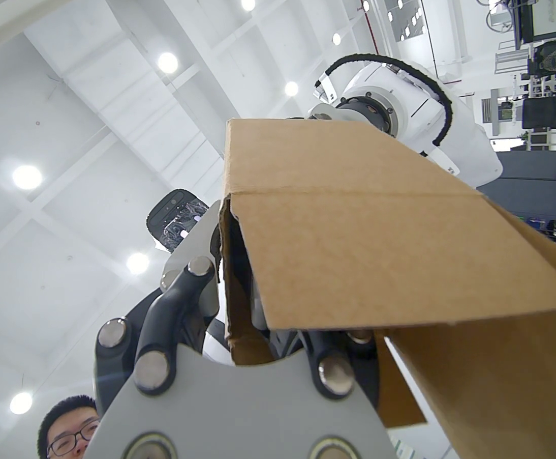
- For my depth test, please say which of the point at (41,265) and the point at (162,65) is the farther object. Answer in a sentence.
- The point at (162,65) is the farther one.
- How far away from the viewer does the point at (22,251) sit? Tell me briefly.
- Approximately 2.39 m.
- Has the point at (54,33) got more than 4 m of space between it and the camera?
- No.
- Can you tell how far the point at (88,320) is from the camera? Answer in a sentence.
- Its depth is about 2.94 m.
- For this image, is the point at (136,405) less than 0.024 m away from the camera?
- No.
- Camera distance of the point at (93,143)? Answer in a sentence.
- I'd estimate 2.58 m.
